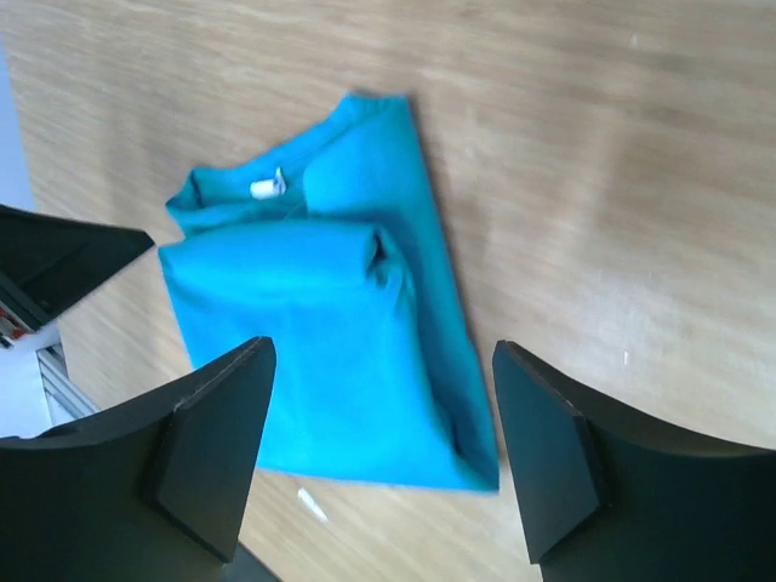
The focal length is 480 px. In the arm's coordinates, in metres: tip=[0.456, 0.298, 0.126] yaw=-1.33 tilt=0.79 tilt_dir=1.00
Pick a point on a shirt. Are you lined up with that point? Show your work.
Shirt: pixel (382, 364)
Where the gripper would land if lowered vertically: (505, 273)
Error right in the picture ≈ -0.046 m
Error up in the picture ≈ -0.047 m
Picture right, in the arm's axes = (cos(yaw), sin(yaw)) = (cos(-1.33), sin(-1.33)) = (0.238, -0.971)
Picture up, in the arm's axes = (-sin(yaw), cos(yaw)) = (0.971, 0.238)
Move = error right × picture right + error up × picture up = -0.046 × (0.238, -0.971) + (-0.047) × (0.971, 0.238) = (-0.057, 0.033) m
New position = tip + move = (0.456, 0.298) + (-0.057, 0.033) = (0.399, 0.331) m
Distance to move = √((-0.057)² + 0.033²) = 0.066 m
Lined up (within 0.02 m)? 0.066 ≥ 0.02, so no
